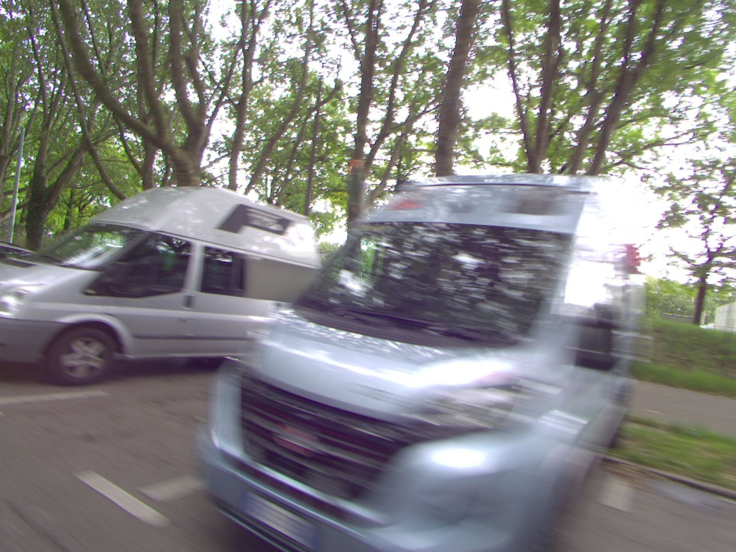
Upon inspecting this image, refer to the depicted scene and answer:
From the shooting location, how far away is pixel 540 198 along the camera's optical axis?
3.17 metres

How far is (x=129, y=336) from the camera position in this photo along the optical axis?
5.68m

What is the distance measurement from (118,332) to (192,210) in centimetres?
182

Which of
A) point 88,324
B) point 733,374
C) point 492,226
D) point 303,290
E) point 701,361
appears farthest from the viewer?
point 701,361

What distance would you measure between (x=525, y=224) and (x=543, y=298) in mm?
882

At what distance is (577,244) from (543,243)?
8.1 inches

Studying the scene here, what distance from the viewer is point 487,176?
147 inches

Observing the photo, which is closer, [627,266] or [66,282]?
[627,266]

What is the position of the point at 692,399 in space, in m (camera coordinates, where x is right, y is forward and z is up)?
(6.69, 8.91, -2.44)

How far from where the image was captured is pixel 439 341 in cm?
237

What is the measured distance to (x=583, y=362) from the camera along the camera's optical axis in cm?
235

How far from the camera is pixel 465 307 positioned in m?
3.86

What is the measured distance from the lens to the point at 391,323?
2.53 metres

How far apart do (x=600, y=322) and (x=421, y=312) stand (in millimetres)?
1016

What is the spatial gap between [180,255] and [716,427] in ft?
28.7

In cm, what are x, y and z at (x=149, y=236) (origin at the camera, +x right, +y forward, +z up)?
(-270, 582, 47)

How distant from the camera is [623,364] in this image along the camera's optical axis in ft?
7.34

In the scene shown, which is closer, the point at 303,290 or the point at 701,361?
the point at 303,290

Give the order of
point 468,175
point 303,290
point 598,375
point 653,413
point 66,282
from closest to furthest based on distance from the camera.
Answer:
point 598,375 < point 303,290 < point 468,175 < point 66,282 < point 653,413

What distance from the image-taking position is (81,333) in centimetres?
524

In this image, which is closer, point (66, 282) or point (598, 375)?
point (598, 375)

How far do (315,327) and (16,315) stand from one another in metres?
4.05

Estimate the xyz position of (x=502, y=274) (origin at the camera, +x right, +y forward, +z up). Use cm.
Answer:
(210, 695, 2)
